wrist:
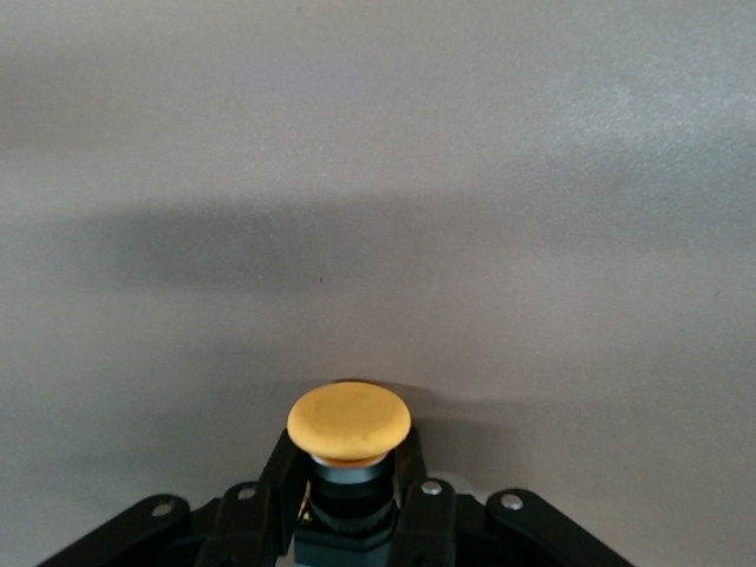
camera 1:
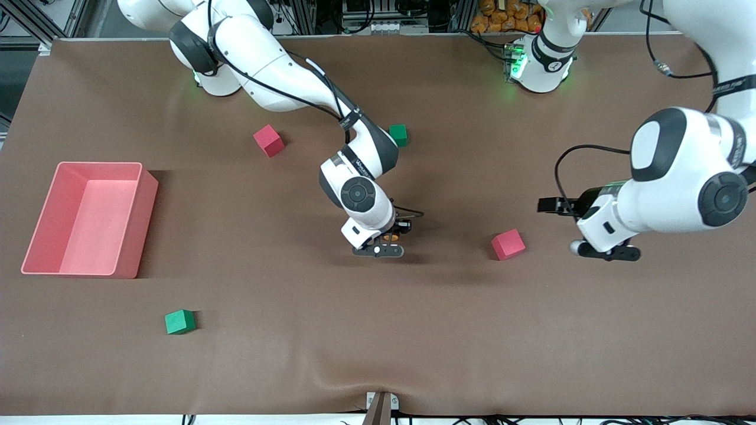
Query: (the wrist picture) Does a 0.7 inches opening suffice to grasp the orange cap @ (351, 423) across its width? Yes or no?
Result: no
